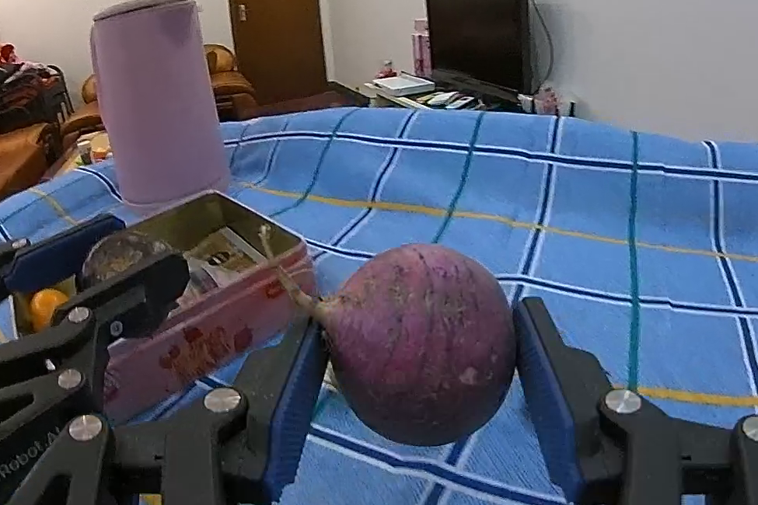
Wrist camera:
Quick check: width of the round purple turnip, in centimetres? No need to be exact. 4 cm
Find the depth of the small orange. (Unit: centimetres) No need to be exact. 25 cm
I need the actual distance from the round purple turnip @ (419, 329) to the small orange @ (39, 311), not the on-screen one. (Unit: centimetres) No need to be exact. 31 cm
